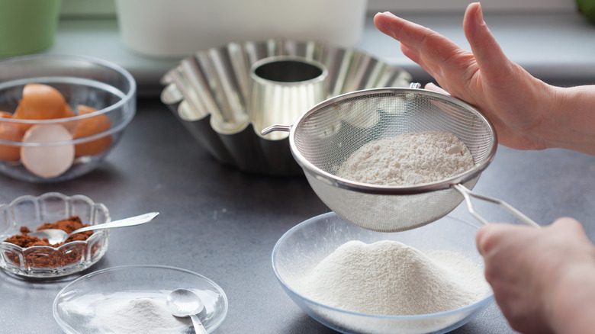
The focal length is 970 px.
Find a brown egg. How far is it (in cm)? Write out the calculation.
Pixel: (42, 104)
Edge pixels: (19, 101), (72, 110)
Apparent size = sqrt((72 - 19)**2 + (110 - 101)**2) = 54 px
Actual size ~ 5.3 cm
Depth = focal length * actual size / apparent size = 970 * 5.3 / 54 = 95.2 cm
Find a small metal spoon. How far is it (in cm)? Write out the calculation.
Pixel: (121, 223)
Edge pixels: (30, 235), (158, 213)
Apparent size = sqrt((158 - 30)**2 + (235 - 213)**2) = 130 px
Actual size ~ 11.4 cm
Depth = focal length * actual size / apparent size = 970 * 11.4 / 130 = 85.1 cm
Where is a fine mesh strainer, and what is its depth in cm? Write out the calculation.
Pixel: (386, 122)
Edge pixels: (262, 131), (537, 225)
Apparent size = sqrt((537 - 262)**2 + (225 - 131)**2) = 291 px
Actual size ~ 24.0 cm
Depth = focal length * actual size / apparent size = 970 * 24.0 / 291 = 80.0 cm
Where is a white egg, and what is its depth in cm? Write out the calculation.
Pixel: (47, 152)
Edge pixels: (46, 178), (48, 124)
Apparent size = sqrt((48 - 46)**2 + (178 - 124)**2) = 54 px
Actual size ~ 5.1 cm
Depth = focal length * actual size / apparent size = 970 * 5.1 / 54 = 91.6 cm
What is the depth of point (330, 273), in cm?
78.3
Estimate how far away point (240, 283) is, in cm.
82.4
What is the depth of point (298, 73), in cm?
100.7
